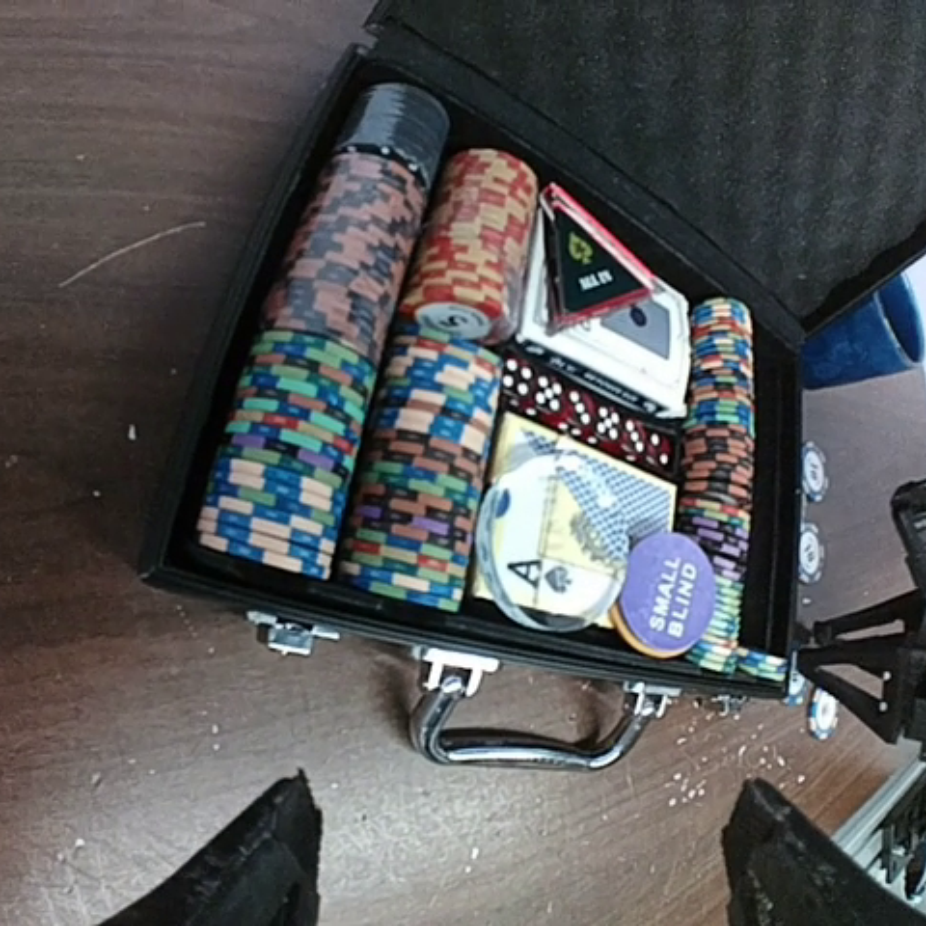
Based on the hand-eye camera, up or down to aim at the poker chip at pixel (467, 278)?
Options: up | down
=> up
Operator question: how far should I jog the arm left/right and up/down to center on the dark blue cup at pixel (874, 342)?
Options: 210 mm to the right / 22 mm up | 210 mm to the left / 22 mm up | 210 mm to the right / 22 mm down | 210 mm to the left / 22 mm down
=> 210 mm to the right / 22 mm up
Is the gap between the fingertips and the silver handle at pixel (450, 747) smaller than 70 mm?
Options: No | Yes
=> No
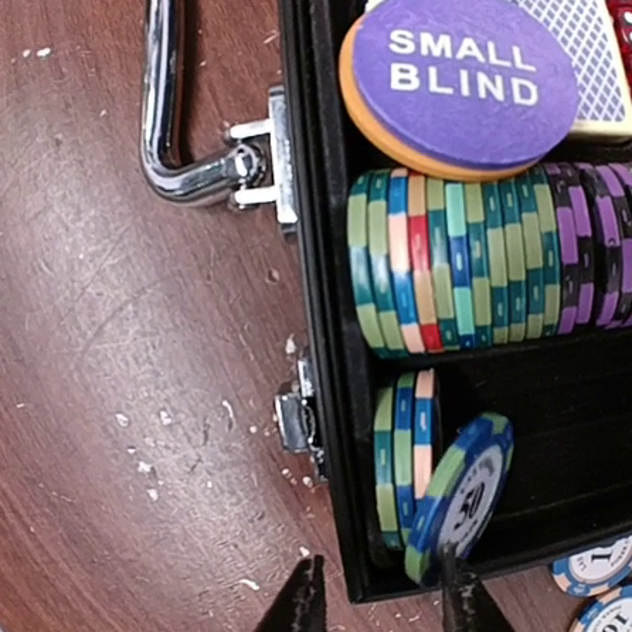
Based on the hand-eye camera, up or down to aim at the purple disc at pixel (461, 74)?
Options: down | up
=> up
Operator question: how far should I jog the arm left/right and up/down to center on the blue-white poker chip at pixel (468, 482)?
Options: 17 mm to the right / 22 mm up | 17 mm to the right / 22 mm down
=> 17 mm to the right / 22 mm up
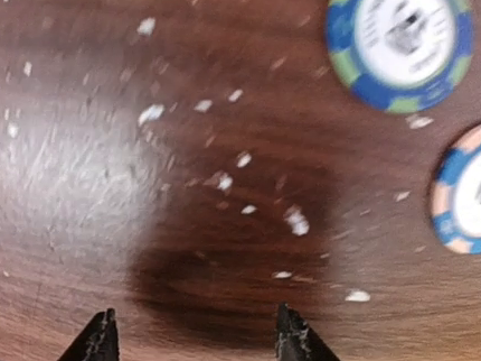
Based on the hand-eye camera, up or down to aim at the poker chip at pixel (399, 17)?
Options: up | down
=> up
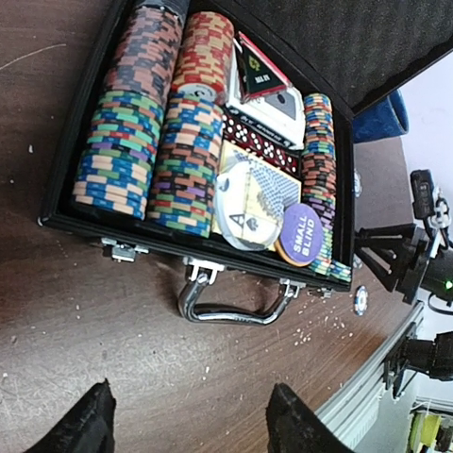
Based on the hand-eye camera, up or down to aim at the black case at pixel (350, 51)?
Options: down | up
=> up
